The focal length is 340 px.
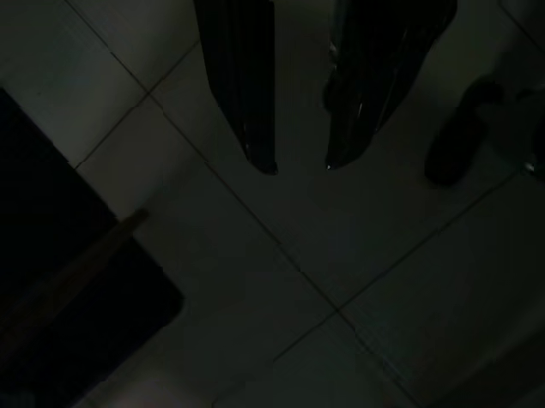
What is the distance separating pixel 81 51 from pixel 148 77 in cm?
17.1

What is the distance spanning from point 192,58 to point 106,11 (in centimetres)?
21.9

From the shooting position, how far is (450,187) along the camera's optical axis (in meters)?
0.66

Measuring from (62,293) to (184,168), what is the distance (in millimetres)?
348

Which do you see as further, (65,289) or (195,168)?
(195,168)

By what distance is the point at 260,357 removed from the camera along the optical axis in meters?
0.76

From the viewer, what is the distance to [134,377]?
2.702 ft

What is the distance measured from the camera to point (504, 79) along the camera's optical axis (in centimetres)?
62.6

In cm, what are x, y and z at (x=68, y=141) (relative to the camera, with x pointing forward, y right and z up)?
(77.5, -46.8, 14.2)

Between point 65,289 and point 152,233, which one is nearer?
point 65,289

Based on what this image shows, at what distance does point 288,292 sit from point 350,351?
7.26 inches

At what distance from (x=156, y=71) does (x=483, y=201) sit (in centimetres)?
71.4

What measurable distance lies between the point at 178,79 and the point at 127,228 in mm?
327

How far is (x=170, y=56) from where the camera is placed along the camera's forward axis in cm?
71.4

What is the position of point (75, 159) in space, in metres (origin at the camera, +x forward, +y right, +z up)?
(0.775, -0.450, 0.103)

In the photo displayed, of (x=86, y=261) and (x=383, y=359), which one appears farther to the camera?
(x=383, y=359)

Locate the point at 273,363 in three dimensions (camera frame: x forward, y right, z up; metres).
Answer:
(0.755, 0.002, -0.358)

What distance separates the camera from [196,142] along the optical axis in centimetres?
73.0

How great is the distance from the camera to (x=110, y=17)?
2.383 ft

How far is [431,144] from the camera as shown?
65.7 centimetres

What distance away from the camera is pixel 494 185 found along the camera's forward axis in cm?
64.4
